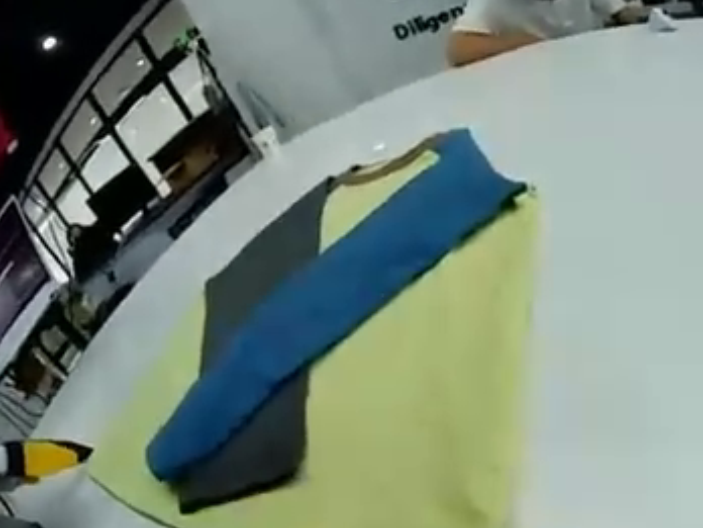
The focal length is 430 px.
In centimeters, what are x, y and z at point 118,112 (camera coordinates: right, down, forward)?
(-253.4, -174.3, 394.3)

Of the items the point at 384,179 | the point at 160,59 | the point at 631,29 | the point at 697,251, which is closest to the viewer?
the point at 697,251

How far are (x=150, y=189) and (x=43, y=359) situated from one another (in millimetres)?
2202

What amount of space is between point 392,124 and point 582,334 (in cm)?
61.1

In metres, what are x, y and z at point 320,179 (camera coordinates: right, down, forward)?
(-0.048, -0.127, 0.626)

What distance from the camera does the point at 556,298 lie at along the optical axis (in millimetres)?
186

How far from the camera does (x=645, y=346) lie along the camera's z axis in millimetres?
137

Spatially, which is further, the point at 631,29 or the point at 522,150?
the point at 631,29

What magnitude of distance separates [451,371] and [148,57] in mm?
4517

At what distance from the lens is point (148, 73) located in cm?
365.0

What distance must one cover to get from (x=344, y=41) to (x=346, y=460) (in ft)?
9.261

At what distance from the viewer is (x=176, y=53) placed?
3.488 metres

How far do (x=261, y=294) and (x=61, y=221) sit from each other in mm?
5919

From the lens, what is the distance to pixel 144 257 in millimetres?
2394

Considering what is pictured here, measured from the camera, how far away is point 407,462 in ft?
0.506

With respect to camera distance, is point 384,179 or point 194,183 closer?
point 384,179

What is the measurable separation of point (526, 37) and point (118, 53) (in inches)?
163.64

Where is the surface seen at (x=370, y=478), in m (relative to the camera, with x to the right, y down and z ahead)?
(0.006, 0.086, 0.156)

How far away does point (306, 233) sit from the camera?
1.429ft

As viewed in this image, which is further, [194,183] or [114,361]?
[194,183]

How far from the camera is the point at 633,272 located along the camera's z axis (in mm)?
172

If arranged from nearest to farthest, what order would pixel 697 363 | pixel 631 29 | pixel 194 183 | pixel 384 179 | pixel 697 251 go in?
1. pixel 697 363
2. pixel 697 251
3. pixel 384 179
4. pixel 631 29
5. pixel 194 183

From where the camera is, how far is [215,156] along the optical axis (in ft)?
8.831
